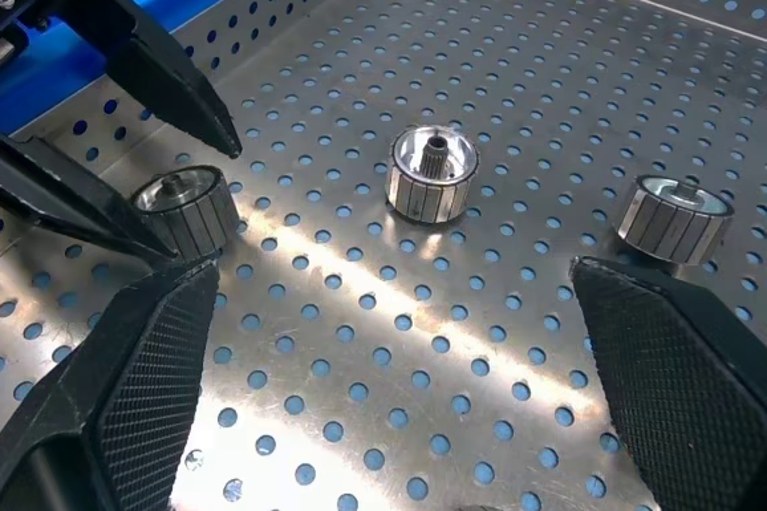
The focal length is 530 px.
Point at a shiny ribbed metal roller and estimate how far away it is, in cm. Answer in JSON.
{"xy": [674, 222], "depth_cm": 20.4}
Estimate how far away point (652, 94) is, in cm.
29.0
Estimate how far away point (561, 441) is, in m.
0.177
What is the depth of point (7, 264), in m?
0.204
